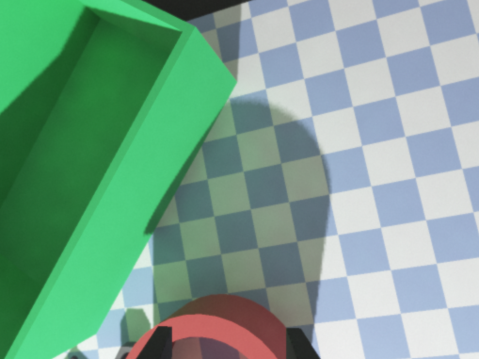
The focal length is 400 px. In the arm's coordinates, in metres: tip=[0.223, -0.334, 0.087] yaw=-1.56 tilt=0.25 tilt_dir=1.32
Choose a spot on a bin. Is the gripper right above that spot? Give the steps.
Bin: at (48, 156)
Spot straight below the gripper: (272, 290)
Gap right in the image ≈ -0.164 m
Gap up in the image ≈ 0.086 m
Image right, in the arm's axes = (cos(yaw), sin(yaw)) = (cos(-1.56), sin(-1.56)) = (0.011, -1.000)
Image up, in the arm's axes = (-sin(yaw), cos(yaw)) = (1.000, 0.011)
Move = gap right × image right + gap up × image up = -0.164 × (0.011, -1.000) + 0.086 × (1.000, 0.011) = (0.084, 0.165) m
New position = tip + move = (0.223, -0.334) + (0.084, 0.165) = (0.307, -0.169) m
Distance to move = √(0.084² + 0.165²) = 0.185 m
Lined up (within 0.02 m)? 0.185 ≥ 0.02, so no
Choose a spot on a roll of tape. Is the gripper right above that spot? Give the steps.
Roll of tape: at (233, 329)
Spot straight below the gripper: (272, 290)
Gap right in the image ≈ -0.013 m
Gap up in the image ≈ -0.011 m
Image right, in the arm's axes = (cos(yaw), sin(yaw)) = (cos(-1.56), sin(-1.56)) = (0.011, -1.000)
Image up, in the arm's axes = (-sin(yaw), cos(yaw)) = (1.000, 0.011)
Move = gap right × image right + gap up × image up = -0.013 × (0.011, -1.000) + (-0.011) × (1.000, 0.011) = (-0.011, 0.013) m
New position = tip + move = (0.223, -0.334) + (-0.011, 0.013) = (0.212, -0.321) m
Distance to move = √((-0.011)² + 0.013²) = 0.017 m
Lined up (within 0.02 m)? 0.017 < 0.02, so yes
